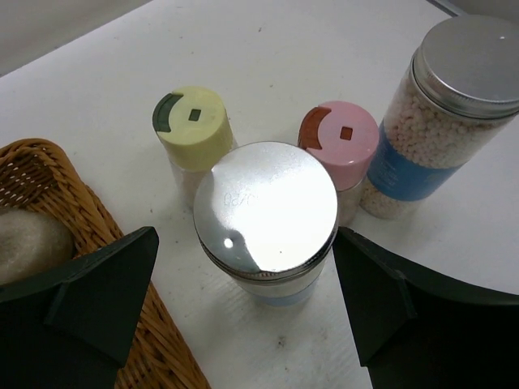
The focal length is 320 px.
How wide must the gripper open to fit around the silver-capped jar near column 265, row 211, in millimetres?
58 millimetres
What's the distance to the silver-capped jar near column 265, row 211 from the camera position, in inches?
4.8 inches
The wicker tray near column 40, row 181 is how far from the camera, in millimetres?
280 millimetres
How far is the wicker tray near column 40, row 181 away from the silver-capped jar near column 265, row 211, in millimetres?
252 millimetres
